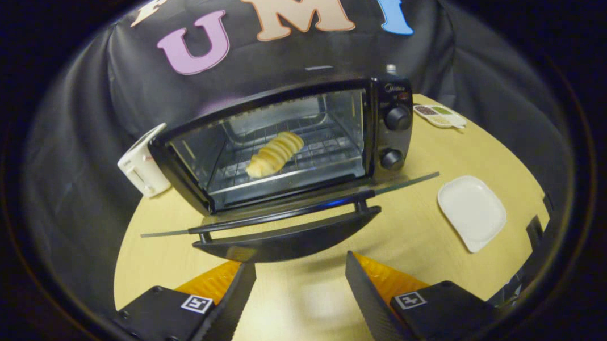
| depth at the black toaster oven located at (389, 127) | 21.5 centimeters. |
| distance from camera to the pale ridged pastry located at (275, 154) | 25.2 centimeters. |
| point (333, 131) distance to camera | 39.3 centimeters. |
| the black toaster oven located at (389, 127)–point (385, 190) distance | 12.7 centimeters. |
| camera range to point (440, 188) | 26.8 centimeters. |
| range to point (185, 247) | 26.2 centimeters. |
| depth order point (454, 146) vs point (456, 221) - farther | Point (454, 146). |
